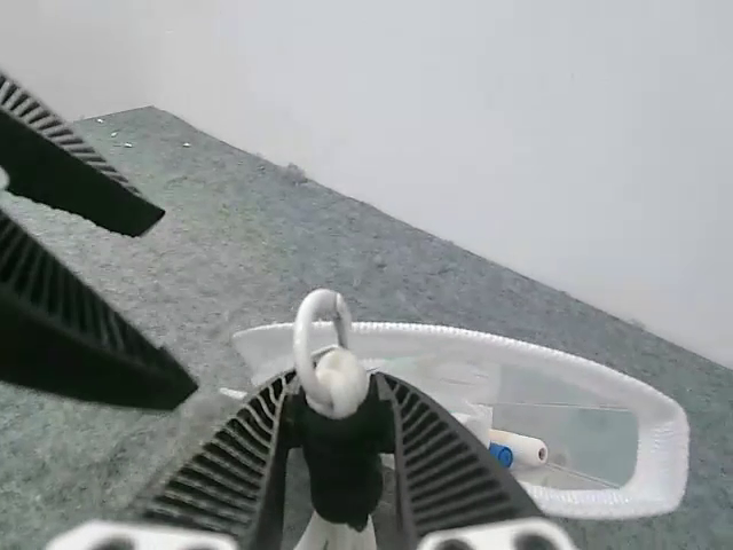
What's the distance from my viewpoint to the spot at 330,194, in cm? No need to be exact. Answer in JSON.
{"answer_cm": 56}
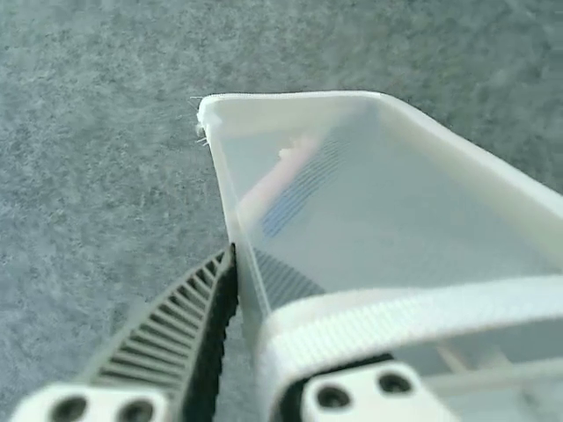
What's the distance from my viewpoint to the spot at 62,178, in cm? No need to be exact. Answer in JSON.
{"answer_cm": 25}
